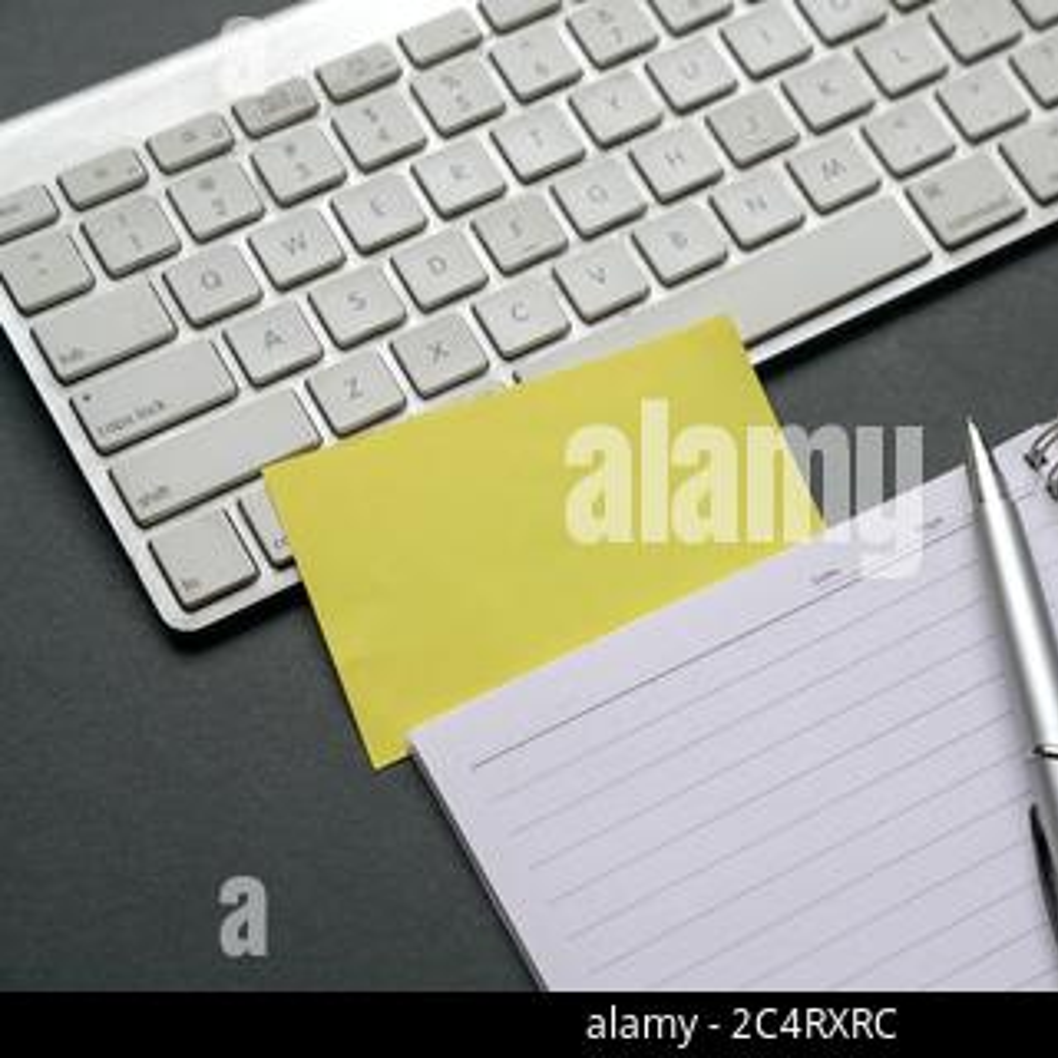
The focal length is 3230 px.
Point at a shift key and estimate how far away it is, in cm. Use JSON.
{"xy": [213, 457], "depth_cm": 64.6}
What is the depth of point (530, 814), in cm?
62.1
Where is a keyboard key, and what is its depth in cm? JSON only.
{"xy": [762, 285], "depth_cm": 67.1}
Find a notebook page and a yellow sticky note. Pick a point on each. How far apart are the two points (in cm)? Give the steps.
Notebook page: pixel (864, 791), depth: about 62.2 cm
Yellow sticky note: pixel (533, 520), depth: about 65.2 cm
Difference in the image plane: about 8.4 cm
Depth difference = 65.2 - 62.2 = 3.0 cm
Distance = sqrt(difference in the image plane^2 + depth difference^2) = sqrt(8.4^2 + 3.0^2) = 8.9 cm
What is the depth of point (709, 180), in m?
0.679
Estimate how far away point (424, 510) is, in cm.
65.1
